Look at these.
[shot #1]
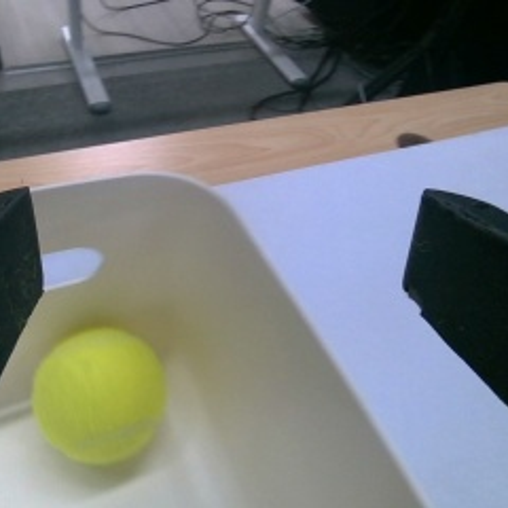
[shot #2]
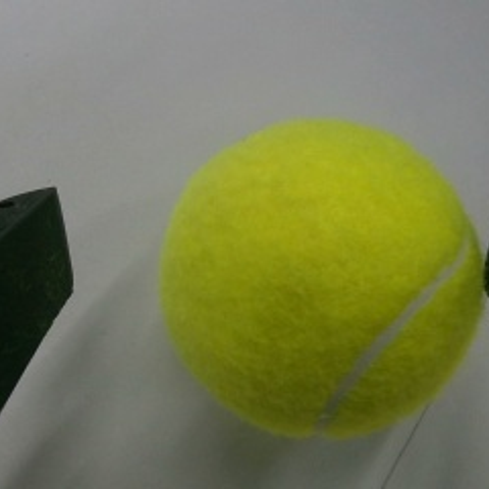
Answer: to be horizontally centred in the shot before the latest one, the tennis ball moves right.
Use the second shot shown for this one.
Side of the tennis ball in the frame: right.
